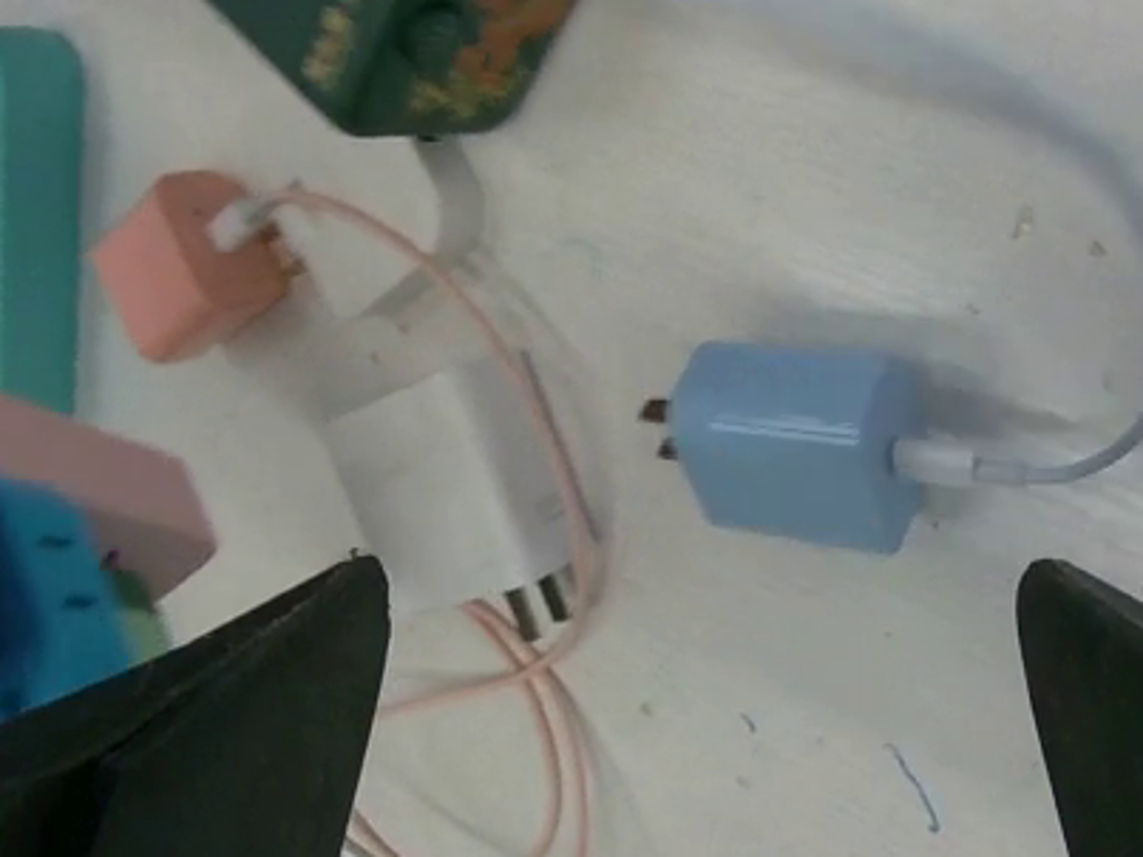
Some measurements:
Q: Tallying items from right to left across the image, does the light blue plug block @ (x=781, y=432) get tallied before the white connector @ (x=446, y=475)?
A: Yes
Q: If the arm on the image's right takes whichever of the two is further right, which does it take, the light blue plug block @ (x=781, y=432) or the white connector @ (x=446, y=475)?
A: The light blue plug block
